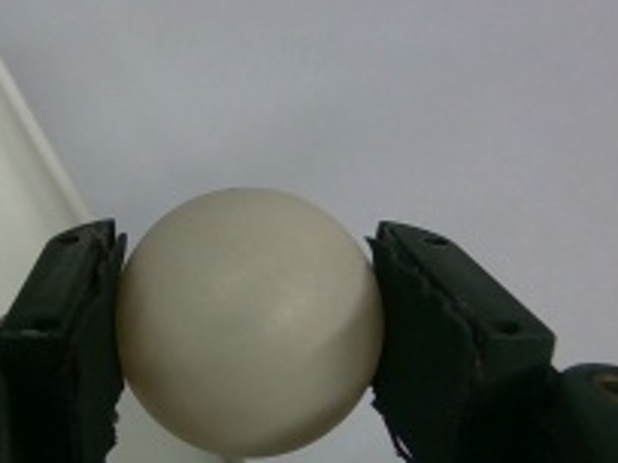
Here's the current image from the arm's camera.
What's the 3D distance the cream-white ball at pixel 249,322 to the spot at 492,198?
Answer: 20.2 centimeters
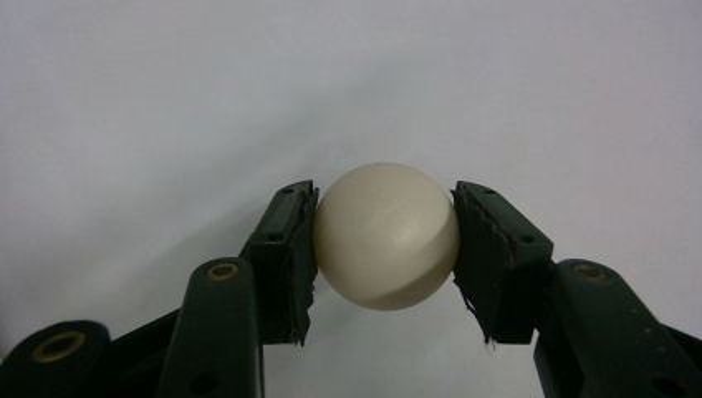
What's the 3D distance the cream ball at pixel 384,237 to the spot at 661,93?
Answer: 22.0 centimeters
